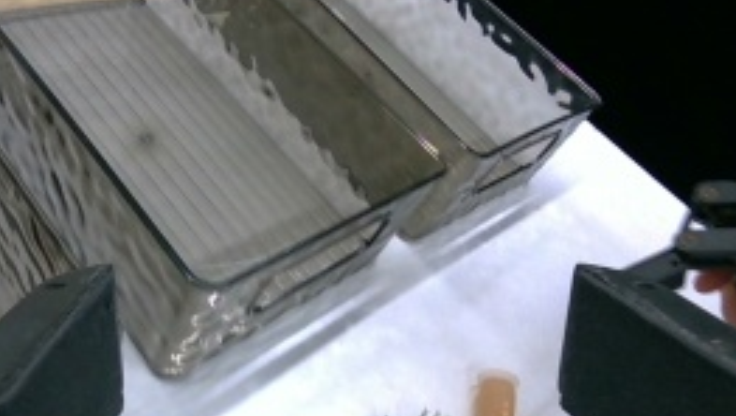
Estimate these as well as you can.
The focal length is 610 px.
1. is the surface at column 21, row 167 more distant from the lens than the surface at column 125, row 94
No
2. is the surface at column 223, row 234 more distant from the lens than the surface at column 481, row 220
No
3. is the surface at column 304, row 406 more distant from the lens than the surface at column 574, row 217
No
